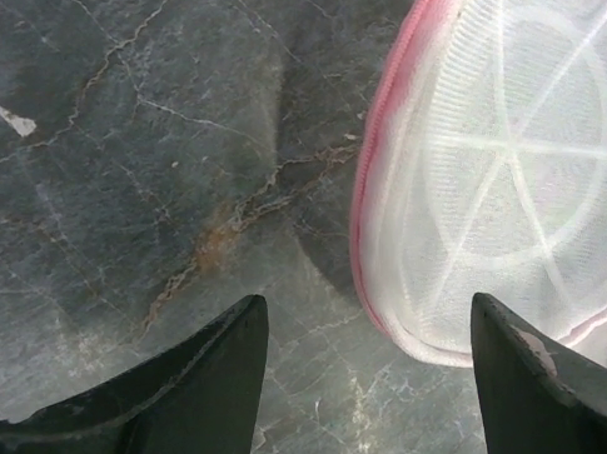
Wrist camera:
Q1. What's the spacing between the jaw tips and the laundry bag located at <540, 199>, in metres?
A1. The Euclidean distance from the gripper fingertips to the laundry bag located at <540, 199> is 0.093m.

